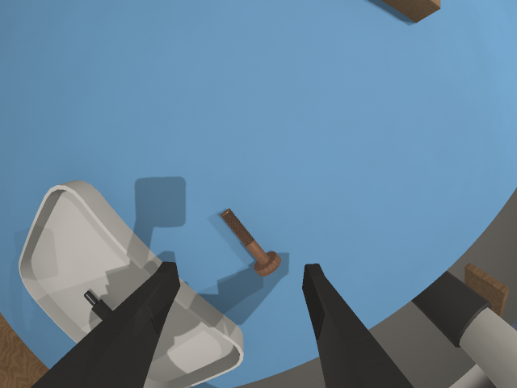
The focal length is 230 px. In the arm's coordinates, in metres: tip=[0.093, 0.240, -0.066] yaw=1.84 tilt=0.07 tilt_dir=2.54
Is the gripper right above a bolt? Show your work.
Bolt: at (253, 246)
Going straight down, the gripper lands at: (240, 254)
Offset right in the picture ≈ 0.009 m
Offset up in the picture ≈ 0.012 m
Picture right, in the arm's axes = (cos(yaw), sin(yaw)) = (cos(1.84), sin(1.84)) = (-0.266, 0.964)
Picture up, in the arm's axes = (-sin(yaw), cos(yaw)) = (-0.964, -0.266)
Move = offset right * picture right + offset up * picture up = 0.009 * (-0.266, 0.964) + 0.012 * (-0.964, -0.266) = (-0.014, 0.005) m
New position = tip + move = (0.093, 0.240) + (-0.014, 0.005) = (0.079, 0.245) m
Length of the move = sqrt((-0.014)^2 + 0.005^2) = 0.015 m
Lined up (within 0.02 m)? 0.015 < 0.02, so yes
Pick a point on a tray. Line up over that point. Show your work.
Tray: at (102, 270)
Going straight down, the gripper lands at: (240, 254)
Offset right in the picture ≈ -0.119 m
Offset up in the picture ≈ -0.020 m
Picture right, in the arm's axes = (cos(yaw), sin(yaw)) = (cos(1.84), sin(1.84)) = (-0.266, 0.964)
Picture up, in the arm's axes = (-sin(yaw), cos(yaw)) = (-0.964, -0.266)
Move = offset right * picture right + offset up * picture up = -0.119 * (-0.266, 0.964) + (-0.020) * (-0.964, -0.266) = (0.051, -0.109) m
New position = tip + move = (0.093, 0.240) + (0.051, -0.109) = (0.144, 0.131) m
Length of the move = sqrt(0.051^2 + (-0.109)^2) = 0.120 m
Lined up before moving (within 0.02 m)? 0.120 >= 0.02, so no
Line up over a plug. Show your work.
Plug: at (98, 305)
Going straight down, the gripper lands at: (240, 254)
Offset right in the picture ≈ -0.128 m
Offset up in the picture ≈ -0.052 m
Picture right, in the arm's axes = (cos(yaw), sin(yaw)) = (cos(1.84), sin(1.84)) = (-0.266, 0.964)
Picture up, in the arm's axes = (-sin(yaw), cos(yaw)) = (-0.964, -0.266)
Move = offset right * picture right + offset up * picture up = -0.128 * (-0.266, 0.964) + (-0.052) * (-0.964, -0.266) = (0.084, -0.110) m
New position = tip + move = (0.093, 0.240) + (0.084, -0.110) = (0.177, 0.130) m
Length of the move = sqrt(0.084^2 + (-0.110)^2) = 0.138 m
Lined up before moving (within 0.02 m)? 0.138 >= 0.02, so no
